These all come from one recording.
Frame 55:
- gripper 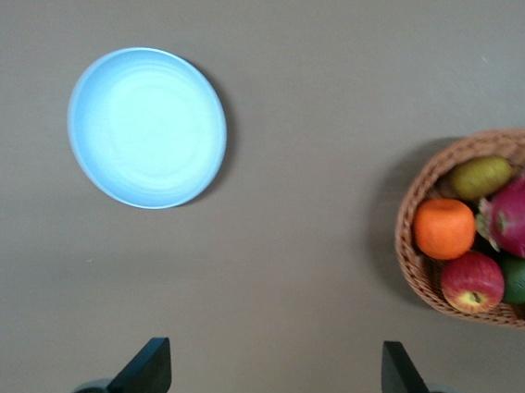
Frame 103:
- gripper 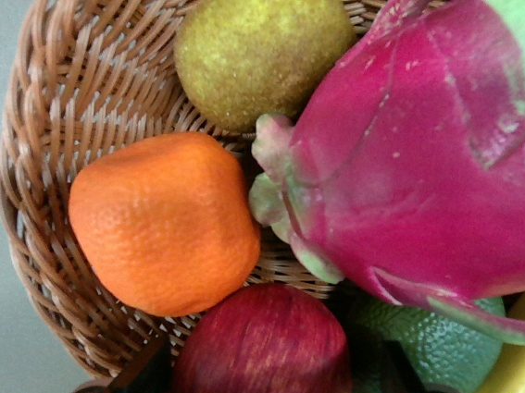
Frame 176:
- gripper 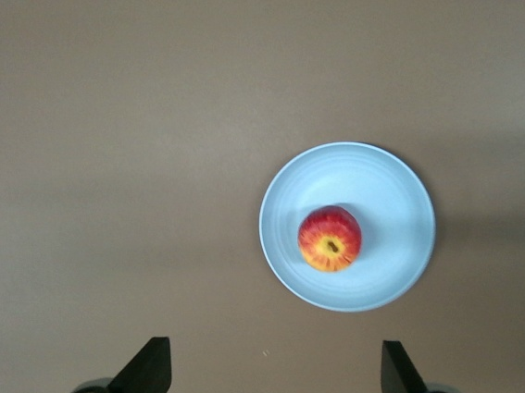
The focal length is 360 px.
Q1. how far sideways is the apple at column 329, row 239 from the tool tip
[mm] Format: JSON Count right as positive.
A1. {"right_mm": 41}

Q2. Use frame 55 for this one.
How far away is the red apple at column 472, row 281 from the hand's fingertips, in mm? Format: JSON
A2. {"answer_mm": 330}

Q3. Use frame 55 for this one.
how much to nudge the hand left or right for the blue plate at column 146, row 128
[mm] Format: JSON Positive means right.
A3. {"right_mm": -191}

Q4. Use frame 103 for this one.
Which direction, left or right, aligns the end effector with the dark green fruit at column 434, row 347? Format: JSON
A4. {"answer": "right"}

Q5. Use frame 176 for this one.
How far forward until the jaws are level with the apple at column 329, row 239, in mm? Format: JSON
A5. {"answer_mm": 216}

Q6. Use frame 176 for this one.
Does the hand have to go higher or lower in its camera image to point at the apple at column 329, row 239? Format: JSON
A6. {"answer": "up"}

